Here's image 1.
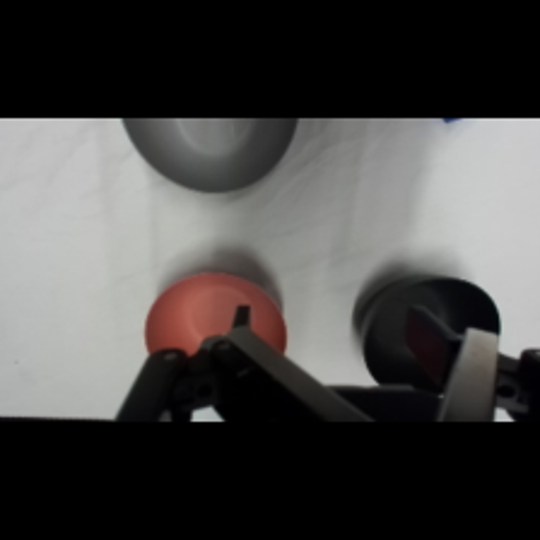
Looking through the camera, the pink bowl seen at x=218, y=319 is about 414 mm away.
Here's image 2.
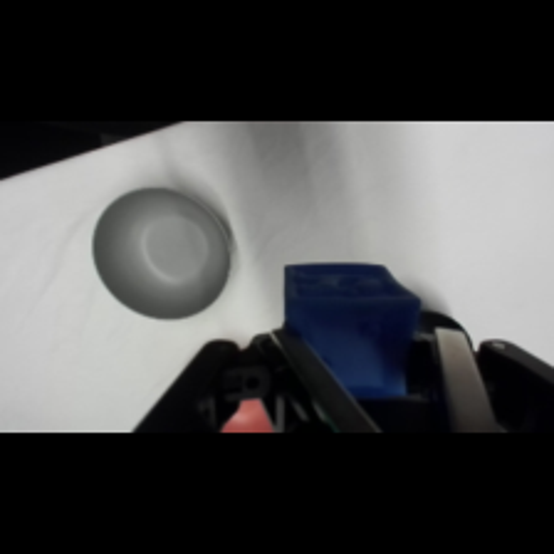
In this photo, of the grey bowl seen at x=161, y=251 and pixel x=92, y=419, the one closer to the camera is the grey bowl seen at x=161, y=251.
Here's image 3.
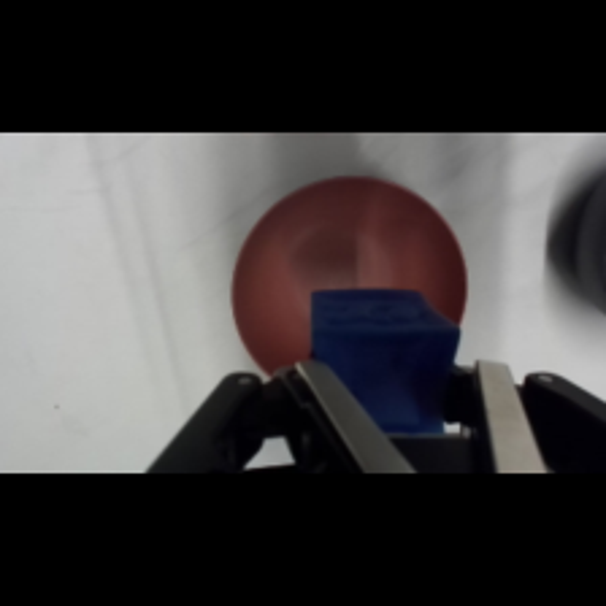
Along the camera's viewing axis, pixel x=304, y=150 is 270 mm out.
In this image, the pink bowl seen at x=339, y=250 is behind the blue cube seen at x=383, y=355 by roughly 168 mm.
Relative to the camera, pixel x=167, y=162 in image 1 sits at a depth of 312 mm.
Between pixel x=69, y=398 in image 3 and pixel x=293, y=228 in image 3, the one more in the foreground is pixel x=293, y=228 in image 3.
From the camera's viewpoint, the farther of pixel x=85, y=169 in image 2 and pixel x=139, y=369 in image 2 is pixel x=139, y=369 in image 2.
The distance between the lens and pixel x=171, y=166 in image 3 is 272 mm.
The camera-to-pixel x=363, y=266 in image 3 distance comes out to 294 mm.
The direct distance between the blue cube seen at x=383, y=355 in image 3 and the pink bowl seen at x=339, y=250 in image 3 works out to 182 mm.
